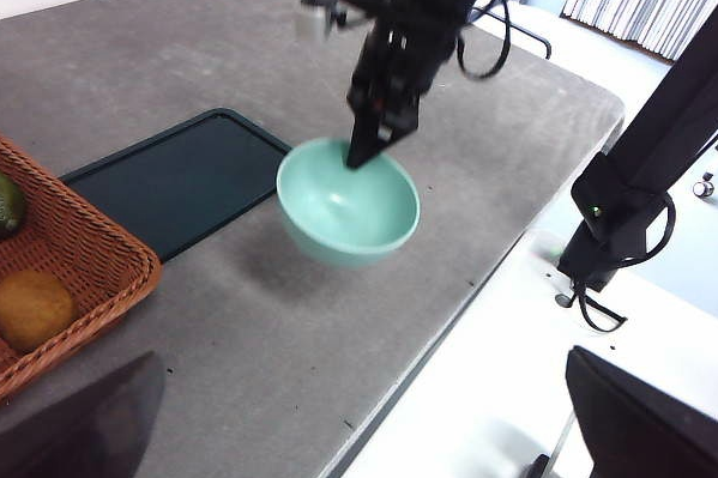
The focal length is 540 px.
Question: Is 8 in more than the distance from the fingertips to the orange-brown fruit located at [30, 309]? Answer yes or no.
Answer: no

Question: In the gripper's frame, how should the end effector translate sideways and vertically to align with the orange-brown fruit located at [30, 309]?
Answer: left 10.2 in; down 5.2 in

